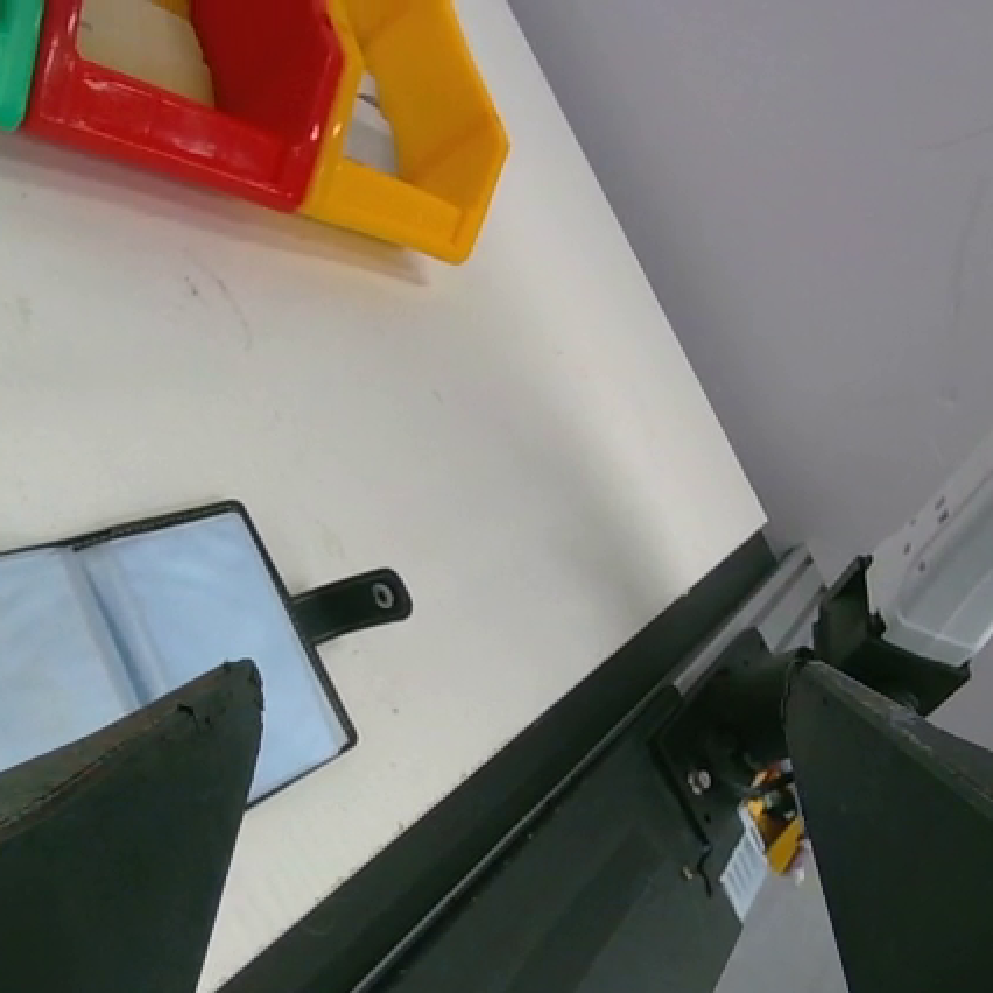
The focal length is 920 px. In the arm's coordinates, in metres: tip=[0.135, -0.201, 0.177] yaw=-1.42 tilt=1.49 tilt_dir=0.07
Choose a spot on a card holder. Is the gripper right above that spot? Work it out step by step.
Card holder: pixel (117, 560)
Spot straight below the gripper: (43, 866)
Offset right in the picture ≈ -0.006 m (measured parallel to the ground, though from here the point appears right of the landing spot)
Offset up in the picture ≈ 0.094 m
Picture right, in the arm's axes = (cos(yaw), sin(yaw)) = (cos(-1.42), sin(-1.42)) = (0.150, -0.989)
Picture up, in the arm's axes = (-sin(yaw), cos(yaw)) = (0.989, 0.150)
Move = offset right * picture right + offset up * picture up = -0.006 * (0.150, -0.989) + 0.094 * (0.989, 0.150) = (0.092, 0.020) m
Target = tip + move = (0.135, -0.201) + (0.092, 0.020) = (0.227, -0.181) m
Distance to move = sqrt(0.092^2 + 0.020^2) = 0.094 m
Lined up (within 0.02 m)? 0.094 >= 0.02, so no
